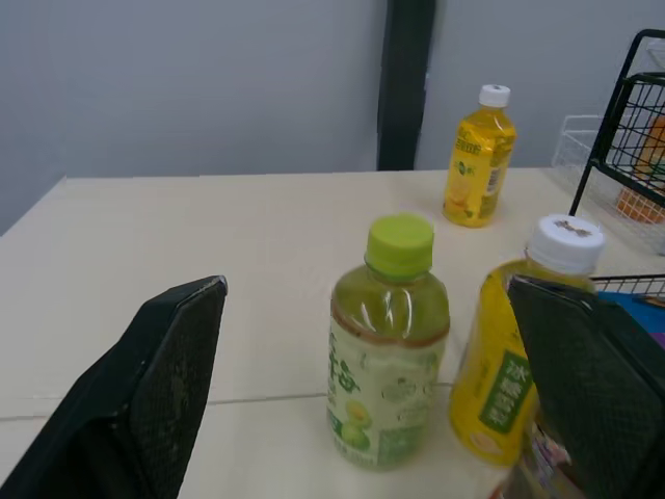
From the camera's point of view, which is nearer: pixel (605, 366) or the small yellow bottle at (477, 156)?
Pixel (605, 366).
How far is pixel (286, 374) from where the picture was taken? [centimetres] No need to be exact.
30 cm.
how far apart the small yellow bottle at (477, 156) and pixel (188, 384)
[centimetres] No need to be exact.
44 cm.
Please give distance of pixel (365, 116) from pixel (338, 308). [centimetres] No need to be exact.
60 cm.
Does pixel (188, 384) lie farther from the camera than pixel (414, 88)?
No.
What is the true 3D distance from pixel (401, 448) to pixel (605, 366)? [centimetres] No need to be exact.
20 cm.
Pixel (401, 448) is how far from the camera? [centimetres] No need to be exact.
24 cm.
